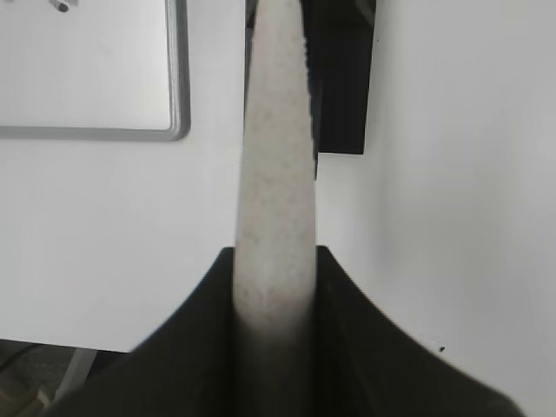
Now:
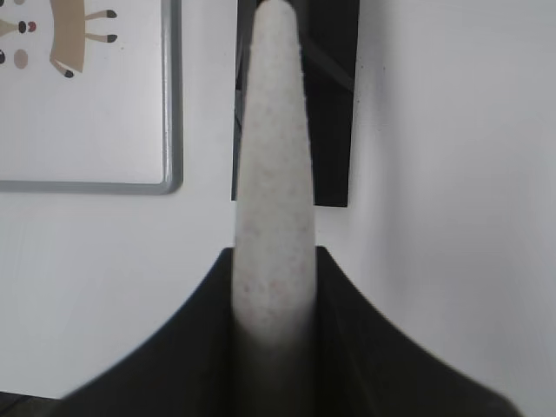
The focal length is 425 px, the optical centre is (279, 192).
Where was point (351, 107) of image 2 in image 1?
[371, 46]
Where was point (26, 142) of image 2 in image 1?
[20, 84]
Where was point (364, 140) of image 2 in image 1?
[383, 83]
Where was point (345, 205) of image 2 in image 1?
[361, 152]
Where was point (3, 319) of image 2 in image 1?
[7, 269]
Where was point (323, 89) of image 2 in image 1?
[342, 26]
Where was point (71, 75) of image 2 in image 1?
[66, 8]
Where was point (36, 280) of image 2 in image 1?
[38, 229]
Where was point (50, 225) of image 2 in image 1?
[51, 173]
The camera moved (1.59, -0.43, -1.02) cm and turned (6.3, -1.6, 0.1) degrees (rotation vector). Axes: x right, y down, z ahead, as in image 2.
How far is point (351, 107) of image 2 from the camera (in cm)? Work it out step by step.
Match in image 1: (371, 46)
Lens distortion: small
Without the rotation = (371, 46) rotated by (-6.3, 1.6, -0.1) degrees = (380, 96)
Disparity in x = 380 - 351 = 29 px
Pixels from centre = 380 - 279 = 101 px
Depth = (focal length * move right - pixels from centre * move ahead) / disparity = (425 * 1.59 - 101 * (-1.02)) / 29 = (675.75 - (-103.02)) / 29 = 778.77 / 29 = 26.9 cm
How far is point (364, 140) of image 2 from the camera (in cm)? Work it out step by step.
Match in image 1: (383, 83)
Lens distortion: small
Without the rotation = (383, 83) rotated by (-6.3, 1.6, -0.1) degrees = (393, 131)
Disparity in x = 393 - 364 = 29 px
Pixels from centre = 393 - 279 = 114 px
Depth = (focal length * move right - pixels from centre * move ahead) / disparity = (425 * 1.59 - 114 * (-1.02)) / 29 = (675.75 - (-116.28)) / 29 = 792.03 / 29 = 27.3 cm
